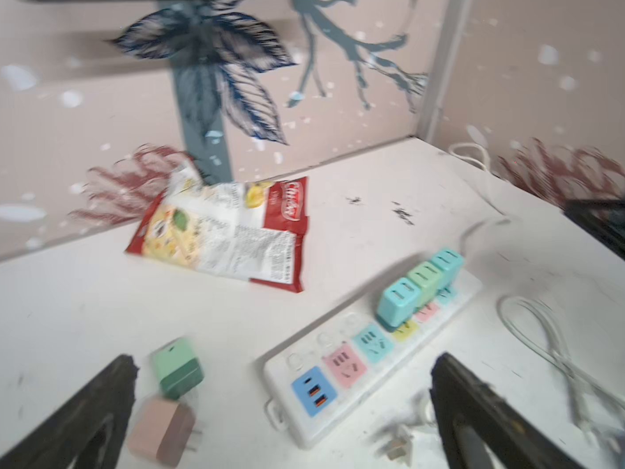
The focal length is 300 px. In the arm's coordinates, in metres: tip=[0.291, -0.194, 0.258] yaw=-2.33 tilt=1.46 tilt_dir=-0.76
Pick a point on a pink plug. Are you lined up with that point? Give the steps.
Pink plug: pixel (162, 432)
Going straight down, the gripper lands: below the picture
Gap right in the picture ~ -0.104 m
Gap up in the picture ~ 0.068 m
Picture right, in the arm's axes = (cos(yaw), sin(yaw)) = (cos(-2.33), sin(-2.33)) = (-0.688, -0.725)
Picture up, in the arm's axes = (-sin(yaw), cos(yaw)) = (0.725, -0.688)
Move = gap right * picture right + gap up * picture up = -0.104 * (-0.688, -0.725) + 0.068 * (0.725, -0.688) = (0.121, 0.029) m
Target = tip + move = (0.291, -0.194) + (0.121, 0.029) = (0.412, -0.165) m
Distance to move = sqrt(0.121**2 + 0.029**2) = 0.124 m
Lined up (within 0.02 m)? 0.124 >= 0.02, so no
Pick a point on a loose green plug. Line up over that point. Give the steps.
Loose green plug: pixel (175, 367)
Going straight down, the gripper lands: below the picture
Gap right in the picture ~ -0.108 m
Gap up in the picture ~ 0.122 m
Picture right, in the arm's axes = (cos(yaw), sin(yaw)) = (cos(-2.33), sin(-2.33)) = (-0.688, -0.725)
Picture up, in the arm's axes = (-sin(yaw), cos(yaw)) = (0.725, -0.688)
Move = gap right * picture right + gap up * picture up = -0.108 * (-0.688, -0.725) + 0.122 * (0.725, -0.688) = (0.163, -0.006) m
Target = tip + move = (0.291, -0.194) + (0.163, -0.006) = (0.454, -0.200) m
Distance to move = sqrt(0.163**2 + (-0.006)**2) = 0.163 m
Lined up to begin with (within 0.02 m)? 0.163 >= 0.02, so no
